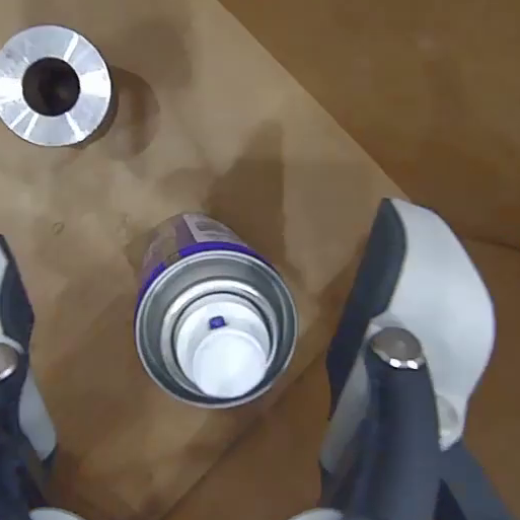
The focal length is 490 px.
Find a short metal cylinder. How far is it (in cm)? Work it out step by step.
Position in the image: (49, 82)
Opposite edges: (51, 24), (51, 146)
Apparent size = 146 − 24 = 122 px
Physical size ≈ 3.9 cm
Depth = focal length × physical size / apparent size = 490 × 3.9 / 122 = 15.7 cm
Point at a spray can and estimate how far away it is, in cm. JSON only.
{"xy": [216, 323], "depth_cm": 11.5}
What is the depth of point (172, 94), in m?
0.211
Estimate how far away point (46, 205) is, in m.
0.211
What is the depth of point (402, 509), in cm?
6.3
